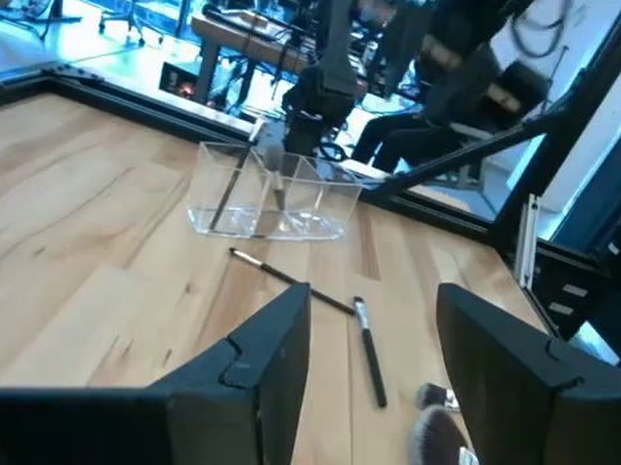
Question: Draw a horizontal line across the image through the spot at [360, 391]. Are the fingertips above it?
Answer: Yes.

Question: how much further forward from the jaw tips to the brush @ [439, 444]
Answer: 15.4 centimeters more.

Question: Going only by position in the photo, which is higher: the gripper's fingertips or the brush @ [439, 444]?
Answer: The gripper's fingertips are higher in the photo.

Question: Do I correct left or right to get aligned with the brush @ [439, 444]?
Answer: Should be right.

